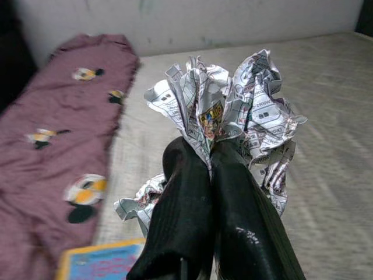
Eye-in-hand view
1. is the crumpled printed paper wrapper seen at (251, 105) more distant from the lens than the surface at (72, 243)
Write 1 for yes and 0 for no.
0
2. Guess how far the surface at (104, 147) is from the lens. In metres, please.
around 0.668 metres
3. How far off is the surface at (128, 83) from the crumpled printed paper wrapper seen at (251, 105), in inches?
around 37.5 inches
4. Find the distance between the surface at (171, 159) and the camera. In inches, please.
around 3.3 inches
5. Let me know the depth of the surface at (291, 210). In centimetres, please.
around 45.9 centimetres
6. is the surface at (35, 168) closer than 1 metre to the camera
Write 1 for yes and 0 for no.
1
